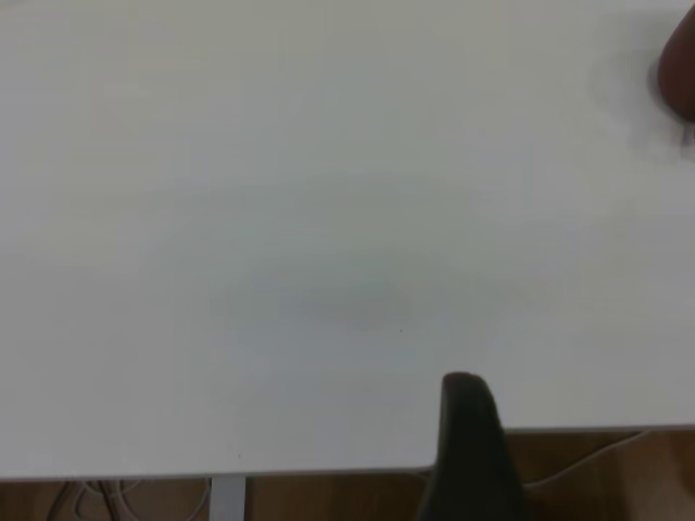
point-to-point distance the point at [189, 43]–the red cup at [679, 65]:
16 inches
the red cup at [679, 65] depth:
21 inches
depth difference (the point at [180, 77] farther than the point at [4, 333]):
4 inches
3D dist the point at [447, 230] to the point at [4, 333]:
13 inches
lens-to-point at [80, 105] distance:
23 inches
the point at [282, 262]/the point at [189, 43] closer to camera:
The point at [282, 262]
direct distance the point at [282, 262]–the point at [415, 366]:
5 inches
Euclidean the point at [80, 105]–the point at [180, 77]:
3 inches
